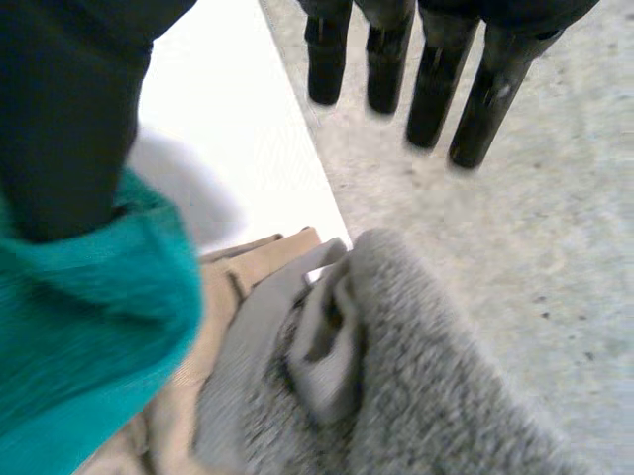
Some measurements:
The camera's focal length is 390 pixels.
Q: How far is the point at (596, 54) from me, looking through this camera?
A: ~41.5 centimetres.
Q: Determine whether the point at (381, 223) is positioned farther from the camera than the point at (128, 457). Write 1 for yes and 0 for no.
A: 1
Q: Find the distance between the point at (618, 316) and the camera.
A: ~47.2 centimetres.
